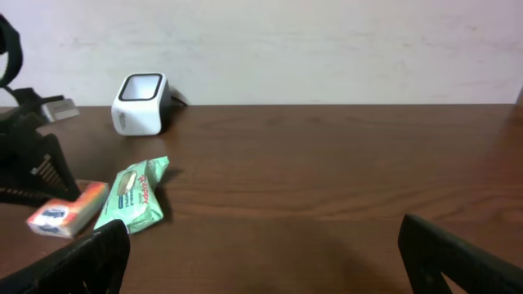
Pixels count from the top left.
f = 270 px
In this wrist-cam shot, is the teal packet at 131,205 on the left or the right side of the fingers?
left
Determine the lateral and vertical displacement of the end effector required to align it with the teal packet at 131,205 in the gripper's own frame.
14.2 cm left, 11.0 cm down
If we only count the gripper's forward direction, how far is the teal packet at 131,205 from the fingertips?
16.5 cm
